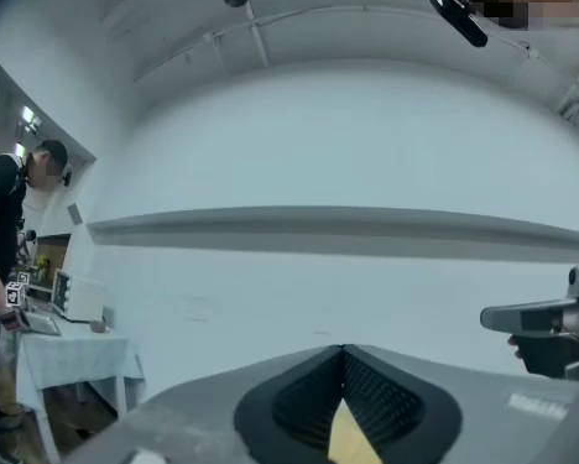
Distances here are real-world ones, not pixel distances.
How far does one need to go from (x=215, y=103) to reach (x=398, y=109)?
1.328m

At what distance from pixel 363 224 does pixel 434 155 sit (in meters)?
0.479

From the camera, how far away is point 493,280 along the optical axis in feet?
1.616

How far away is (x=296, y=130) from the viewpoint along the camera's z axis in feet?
3.049

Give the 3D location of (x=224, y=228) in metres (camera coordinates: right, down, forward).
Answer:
(-0.343, -0.021, 0.999)

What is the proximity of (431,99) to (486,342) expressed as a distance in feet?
4.548

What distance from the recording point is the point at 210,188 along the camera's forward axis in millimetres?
918

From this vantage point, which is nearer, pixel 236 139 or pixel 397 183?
pixel 397 183

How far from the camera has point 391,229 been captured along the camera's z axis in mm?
733

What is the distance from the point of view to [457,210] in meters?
0.531

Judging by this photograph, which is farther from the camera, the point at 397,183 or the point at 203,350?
the point at 203,350

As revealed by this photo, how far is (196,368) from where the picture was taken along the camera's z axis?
2.482ft

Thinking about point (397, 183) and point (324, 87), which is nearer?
point (397, 183)

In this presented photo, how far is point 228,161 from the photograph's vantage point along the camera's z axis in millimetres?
966

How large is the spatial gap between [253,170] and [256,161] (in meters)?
0.055

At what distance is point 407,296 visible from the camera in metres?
0.611

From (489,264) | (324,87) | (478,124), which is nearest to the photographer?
(489,264)

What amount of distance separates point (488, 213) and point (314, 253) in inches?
30.24

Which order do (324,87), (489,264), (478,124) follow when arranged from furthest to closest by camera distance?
(324,87)
(478,124)
(489,264)

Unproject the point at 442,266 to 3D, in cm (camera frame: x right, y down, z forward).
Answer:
(63.3, 14.0, 60.3)

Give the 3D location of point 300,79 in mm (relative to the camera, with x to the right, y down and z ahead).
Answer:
(21, -1120, 1192)

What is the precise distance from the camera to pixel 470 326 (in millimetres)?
466

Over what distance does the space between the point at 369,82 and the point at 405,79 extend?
0.908 ft
